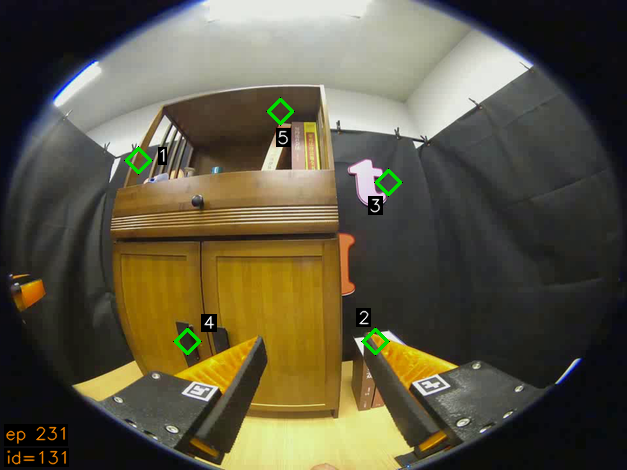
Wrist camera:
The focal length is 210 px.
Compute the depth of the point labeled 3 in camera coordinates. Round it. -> Approximately 100 centimeters.
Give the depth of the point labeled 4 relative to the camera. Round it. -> Approximately 31 centimeters.
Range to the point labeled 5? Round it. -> Approximately 62 centimeters.
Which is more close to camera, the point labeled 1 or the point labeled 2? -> The point labeled 2.
